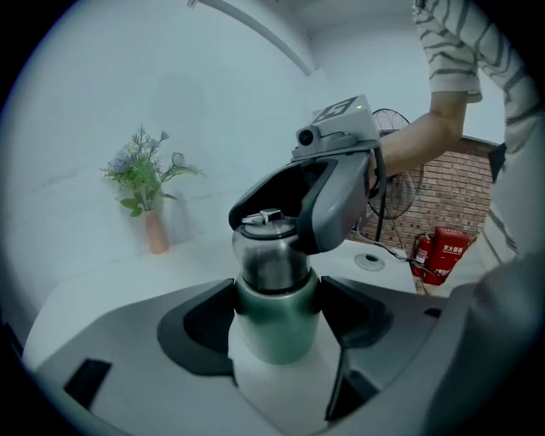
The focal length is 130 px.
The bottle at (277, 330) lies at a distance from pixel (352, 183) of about 12.1 cm.
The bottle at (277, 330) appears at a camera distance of 8.6 cm.
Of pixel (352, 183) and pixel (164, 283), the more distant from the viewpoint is pixel (164, 283).
